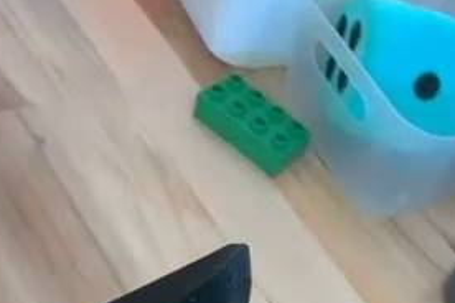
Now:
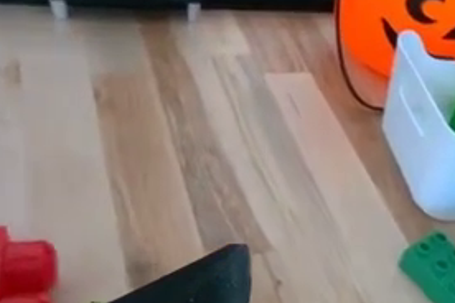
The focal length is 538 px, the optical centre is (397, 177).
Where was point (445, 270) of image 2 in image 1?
[243, 111]
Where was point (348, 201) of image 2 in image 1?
[128, 52]
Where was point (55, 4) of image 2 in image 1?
out of view
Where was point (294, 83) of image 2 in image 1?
out of view
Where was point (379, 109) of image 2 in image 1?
out of view
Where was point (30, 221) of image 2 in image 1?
out of view
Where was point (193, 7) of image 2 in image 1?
out of view
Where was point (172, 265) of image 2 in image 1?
out of view
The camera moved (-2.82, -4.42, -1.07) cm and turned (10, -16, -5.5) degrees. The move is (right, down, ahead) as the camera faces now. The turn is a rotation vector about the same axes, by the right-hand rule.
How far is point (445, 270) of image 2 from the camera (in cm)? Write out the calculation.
Same point in image 1: (243, 111)
Lens distortion: small
Without the rotation = (243, 111) rotated by (-10, 16, 5.5) degrees = (400, 200)
Parallax in y = 200 - 270 = -70 px
Pixels from centre = 200 - 177 = 23 px
Depth = (focal length * move down - pixels from centre * move ahead) / parallax = (538 * (-4.42) - 23 * (-1.07)) / (-70) = (-2377.96 - (-24.61)) / (-70) = -2353.35 / (-70) = 33.6 cm
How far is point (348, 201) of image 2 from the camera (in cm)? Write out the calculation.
Same point in image 1: (128, 52)
Lens distortion: small
Without the rotation = (128, 52) rotated by (-10, 16, 5.5) degrees = (308, 139)
Parallax in y = 139 - 201 = -62 px
Pixels from centre = 139 - 177 = -38 px
Depth = (focal length * move down - pixels from centre * move ahead) / parallax = (538 * (-4.42) - (-38) * (-1.07)) / (-62) = (-2377.96 - 40.66) / (-62) = -2418.62 / (-62) = 39.0 cm
